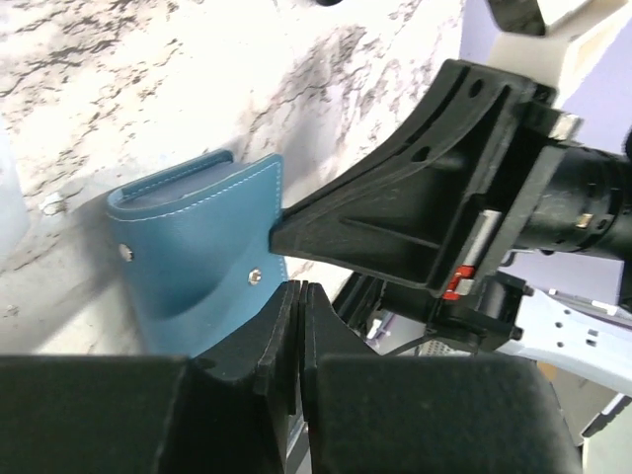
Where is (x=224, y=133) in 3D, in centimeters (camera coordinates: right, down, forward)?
(-4.3, -4.9, 17.6)

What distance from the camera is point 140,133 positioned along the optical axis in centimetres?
13.9

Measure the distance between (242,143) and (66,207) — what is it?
8.7 centimetres

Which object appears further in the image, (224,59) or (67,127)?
(224,59)

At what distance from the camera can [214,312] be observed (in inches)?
6.26

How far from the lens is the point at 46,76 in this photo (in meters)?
0.108

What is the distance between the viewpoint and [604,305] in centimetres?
65.6

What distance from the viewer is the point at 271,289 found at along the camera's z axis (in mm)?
196

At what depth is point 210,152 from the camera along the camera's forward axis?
171 millimetres

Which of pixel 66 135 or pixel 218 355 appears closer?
pixel 218 355

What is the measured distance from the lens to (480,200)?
16.7 centimetres

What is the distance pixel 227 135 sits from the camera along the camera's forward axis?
17.8cm

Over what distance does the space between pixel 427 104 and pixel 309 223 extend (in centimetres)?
7.8

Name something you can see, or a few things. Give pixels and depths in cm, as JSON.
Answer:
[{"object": "card holder", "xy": [193, 247], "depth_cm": 13.8}]

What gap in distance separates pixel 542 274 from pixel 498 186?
23.93 inches

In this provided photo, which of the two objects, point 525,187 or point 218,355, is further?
point 525,187

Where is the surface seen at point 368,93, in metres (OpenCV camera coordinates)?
(0.038, -0.115, 0.299)

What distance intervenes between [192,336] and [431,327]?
0.309m
